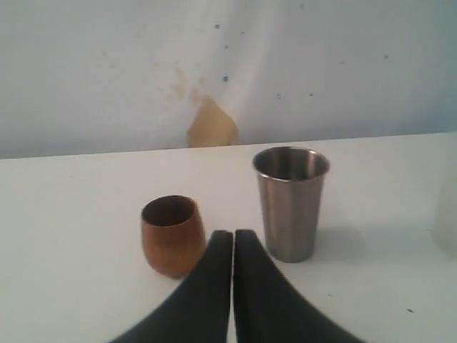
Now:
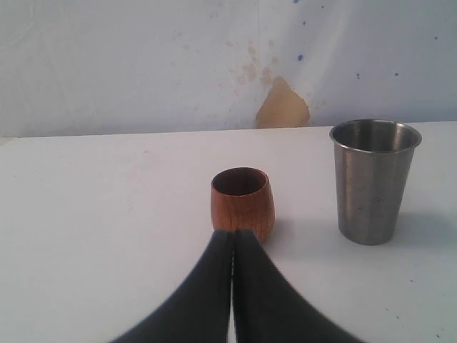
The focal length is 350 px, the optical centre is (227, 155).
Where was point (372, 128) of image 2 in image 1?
[290, 156]
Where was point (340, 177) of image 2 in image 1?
[264, 202]
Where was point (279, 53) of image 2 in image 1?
[206, 74]
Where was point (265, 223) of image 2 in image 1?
[196, 250]
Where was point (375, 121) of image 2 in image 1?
[292, 149]
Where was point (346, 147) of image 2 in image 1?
[267, 176]
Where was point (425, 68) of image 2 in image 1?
[336, 89]
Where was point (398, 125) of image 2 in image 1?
[310, 152]
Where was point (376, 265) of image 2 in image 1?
[298, 282]
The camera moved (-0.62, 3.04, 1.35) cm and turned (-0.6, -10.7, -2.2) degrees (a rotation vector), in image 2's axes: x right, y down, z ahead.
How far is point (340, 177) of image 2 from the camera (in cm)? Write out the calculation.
Same point in image 1: (264, 202)
Lens distortion: small
Corrected for the turn = (264, 202) rotated by (0.6, 10.7, 2.2) degrees = (330, 203)
Parallax in y = 203 - 177 = 26 px
Pixels from centre = 203 - 155 = 48 px
Depth = (focal length * move down - pixels from centre * move ahead) / parallax = (350 * 3.04 - 48 * 1.35) / 26 = (1064 - 64.8) / 26 = 999.2 / 26 = 38.4 cm
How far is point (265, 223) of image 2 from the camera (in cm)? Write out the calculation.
Same point in image 1: (196, 250)
Lens distortion: small
Corrected for the turn = (196, 250) rotated by (0.6, 10.7, 2.2) degrees = (258, 246)
Parallax in y = 246 - 223 = 23 px
Pixels from centre = 246 - 155 = 91 px
Depth = (focal length * move down - pixels from centre * move ahead) / parallax = (350 * 3.04 - 91 * 1.35) / 23 = (1064 - 122.85) / 23 = 941.15 / 23 = 40.9 cm
